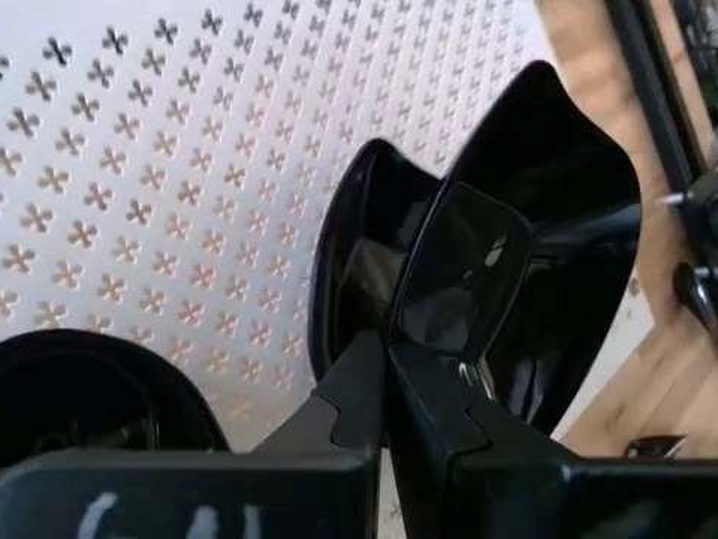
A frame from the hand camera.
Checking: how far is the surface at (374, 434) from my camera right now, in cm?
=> Approximately 6.2 cm.
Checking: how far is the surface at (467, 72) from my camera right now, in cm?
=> Approximately 22.2 cm.
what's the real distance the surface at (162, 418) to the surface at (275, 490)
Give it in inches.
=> Approximately 4.0 in.
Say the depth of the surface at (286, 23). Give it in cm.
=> Approximately 17.2 cm.
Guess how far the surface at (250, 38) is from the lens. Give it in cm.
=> Approximately 16.3 cm.
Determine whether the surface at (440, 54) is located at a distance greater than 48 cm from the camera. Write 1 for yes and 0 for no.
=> 0
